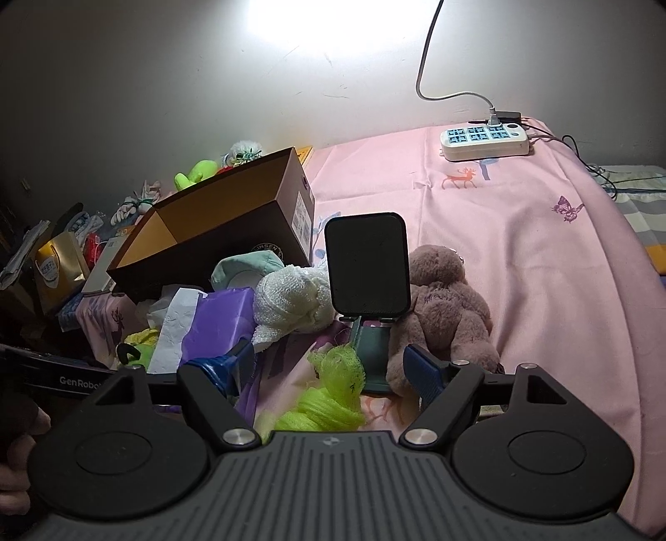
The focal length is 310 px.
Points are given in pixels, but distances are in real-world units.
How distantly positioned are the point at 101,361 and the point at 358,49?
38.15 inches

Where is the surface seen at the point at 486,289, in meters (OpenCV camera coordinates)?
(0.162, 0.019, 0.299)

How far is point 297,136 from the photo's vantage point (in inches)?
29.86

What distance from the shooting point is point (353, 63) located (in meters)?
0.60

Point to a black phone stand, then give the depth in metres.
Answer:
(366,266), 0.259 metres

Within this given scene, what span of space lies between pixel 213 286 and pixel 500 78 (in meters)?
0.73

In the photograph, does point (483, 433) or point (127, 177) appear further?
point (127, 177)

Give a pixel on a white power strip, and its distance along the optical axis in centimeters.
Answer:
(485, 143), 47.7 centimeters

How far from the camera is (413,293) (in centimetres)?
28.0

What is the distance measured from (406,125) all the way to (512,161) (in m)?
0.31

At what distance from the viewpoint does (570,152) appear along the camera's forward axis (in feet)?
1.41

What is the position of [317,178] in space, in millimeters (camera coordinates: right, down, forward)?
(-31, -197, 642)

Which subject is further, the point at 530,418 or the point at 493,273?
the point at 493,273

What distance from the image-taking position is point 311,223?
49.6 centimetres

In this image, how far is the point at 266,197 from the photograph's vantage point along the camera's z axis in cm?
56.7

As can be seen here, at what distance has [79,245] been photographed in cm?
80.7

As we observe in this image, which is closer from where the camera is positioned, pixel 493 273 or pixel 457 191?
pixel 493 273

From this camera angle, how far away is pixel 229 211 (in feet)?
1.91

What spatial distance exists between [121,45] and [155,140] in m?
0.36

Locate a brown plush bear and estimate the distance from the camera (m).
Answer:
(441, 308), 0.257 m

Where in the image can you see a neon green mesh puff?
[333,395]
